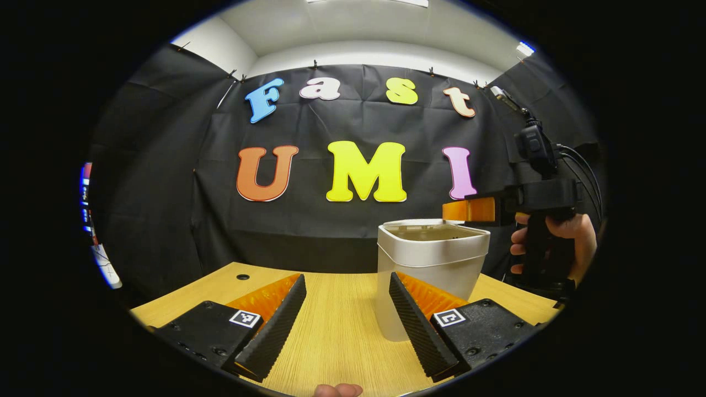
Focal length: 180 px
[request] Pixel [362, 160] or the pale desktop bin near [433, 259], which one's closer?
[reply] the pale desktop bin near [433, 259]
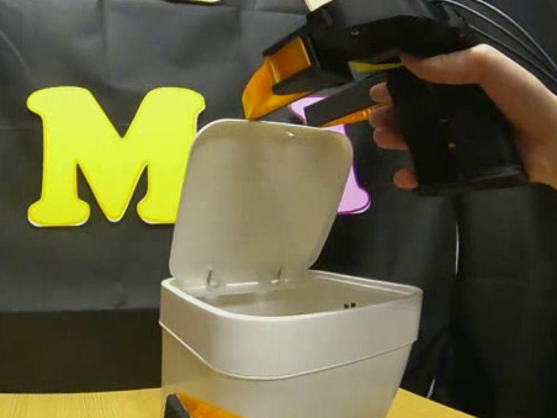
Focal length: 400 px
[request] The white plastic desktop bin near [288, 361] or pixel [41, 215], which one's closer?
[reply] the white plastic desktop bin near [288, 361]
